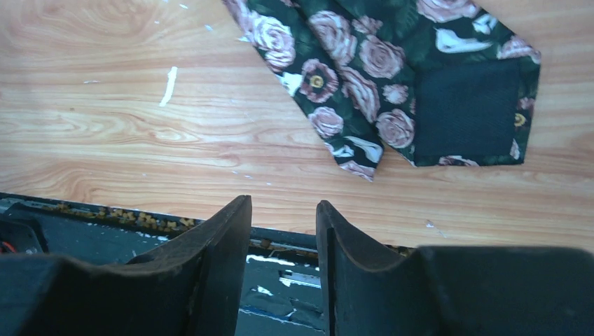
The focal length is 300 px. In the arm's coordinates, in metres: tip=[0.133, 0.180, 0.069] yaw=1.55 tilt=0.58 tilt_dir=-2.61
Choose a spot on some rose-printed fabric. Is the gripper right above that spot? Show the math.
Rose-printed fabric: at (351, 52)
Where the gripper would land: (314, 161)
Offset right in the image ~ 0.022 m
Offset up in the image ~ 0.068 m
Image right, in the arm's axes = (cos(yaw), sin(yaw)) = (cos(1.55), sin(1.55)) = (0.021, 1.000)
Image up, in the arm's axes = (-sin(yaw), cos(yaw)) = (-1.000, 0.021)
Move = offset right * image right + offset up * image up = 0.022 * (0.021, 1.000) + 0.068 * (-1.000, 0.021) = (-0.068, 0.023) m
Target = tip + move = (0.133, 0.180) + (-0.068, 0.023) = (0.065, 0.203) m
Length of the move = sqrt((-0.068)**2 + 0.023**2) = 0.072 m
Lined up (within 0.02 m)? 0.072 >= 0.02, so no
